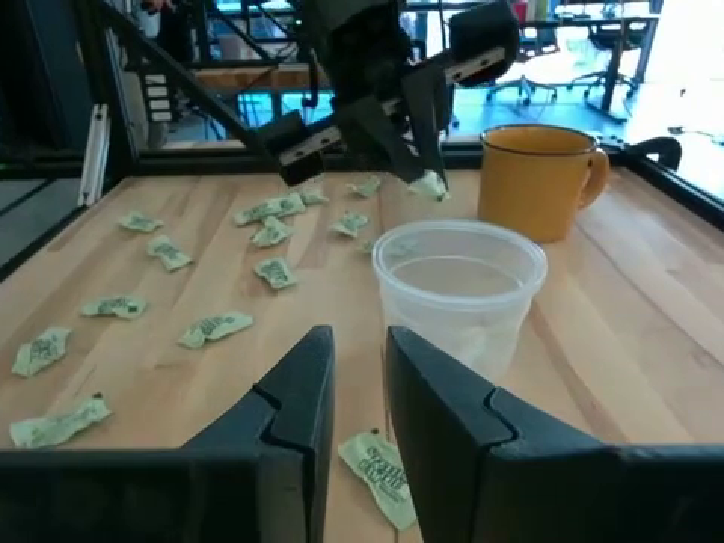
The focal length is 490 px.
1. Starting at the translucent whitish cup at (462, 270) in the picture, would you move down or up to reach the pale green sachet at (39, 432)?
down
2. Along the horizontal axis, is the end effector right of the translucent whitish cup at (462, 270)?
No.
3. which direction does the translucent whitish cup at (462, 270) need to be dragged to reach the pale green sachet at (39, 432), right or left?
left
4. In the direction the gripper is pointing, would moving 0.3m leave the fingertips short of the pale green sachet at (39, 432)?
No.
